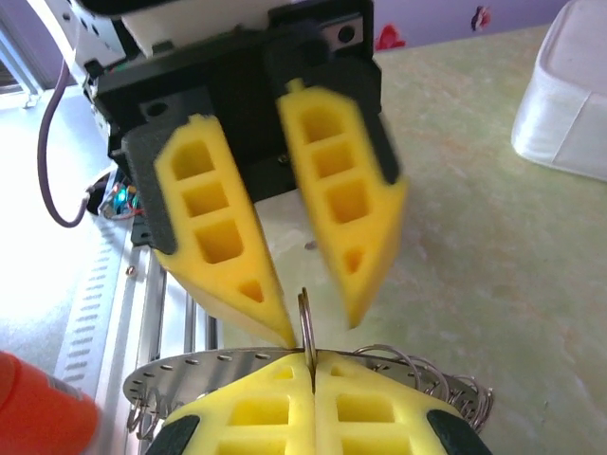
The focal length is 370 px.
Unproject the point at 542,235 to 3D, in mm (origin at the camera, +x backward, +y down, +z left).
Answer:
(-346, 7, -223)

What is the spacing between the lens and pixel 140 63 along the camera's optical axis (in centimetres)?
11.3

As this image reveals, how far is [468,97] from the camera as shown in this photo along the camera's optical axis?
1.643 feet

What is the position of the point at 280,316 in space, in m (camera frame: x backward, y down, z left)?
(-0.088, 0.021, 0.006)

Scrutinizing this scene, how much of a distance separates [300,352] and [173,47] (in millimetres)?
104

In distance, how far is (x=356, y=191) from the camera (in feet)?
0.321

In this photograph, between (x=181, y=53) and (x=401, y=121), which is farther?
(x=401, y=121)

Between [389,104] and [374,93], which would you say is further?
[389,104]

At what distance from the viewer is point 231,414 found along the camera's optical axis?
0.067m

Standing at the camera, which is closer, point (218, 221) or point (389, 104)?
point (218, 221)

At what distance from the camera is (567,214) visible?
0.359 metres

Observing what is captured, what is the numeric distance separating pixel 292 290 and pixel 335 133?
243 mm

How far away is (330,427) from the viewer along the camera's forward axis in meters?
0.060

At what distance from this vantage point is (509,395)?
0.858 feet

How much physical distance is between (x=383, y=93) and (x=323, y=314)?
0.352 metres

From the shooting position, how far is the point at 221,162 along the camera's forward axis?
9.8 centimetres

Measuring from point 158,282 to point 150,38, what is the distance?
0.278m

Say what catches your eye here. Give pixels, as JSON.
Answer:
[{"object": "flat grey metal ring", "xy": [238, 364]}]
